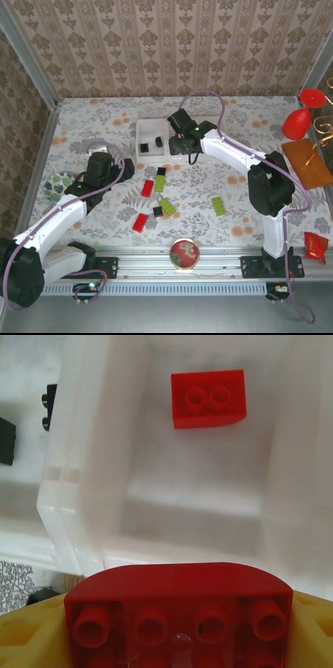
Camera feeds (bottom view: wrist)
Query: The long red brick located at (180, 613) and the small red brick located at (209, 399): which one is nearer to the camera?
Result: The long red brick.
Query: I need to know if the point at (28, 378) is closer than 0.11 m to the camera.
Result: No.
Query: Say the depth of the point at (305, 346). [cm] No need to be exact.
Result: 15 cm.
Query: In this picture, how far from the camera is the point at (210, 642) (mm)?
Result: 69 mm.
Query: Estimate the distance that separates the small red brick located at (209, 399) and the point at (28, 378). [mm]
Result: 144 mm.
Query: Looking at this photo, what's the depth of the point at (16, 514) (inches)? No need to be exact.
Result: 8 in.
